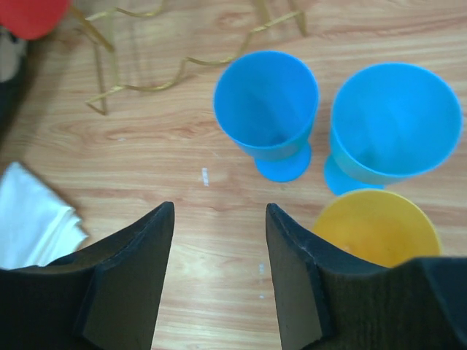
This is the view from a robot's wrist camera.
### Should the camera pan right to bring the blue bowl at x=396, y=114 to the centre of the shot?
yes

### Of two statements, 'the blue bowl at x=396, y=114 is left of the centre' and 'the blue bowl at x=396, y=114 is right of the centre', which is true, the second or the first?
the second

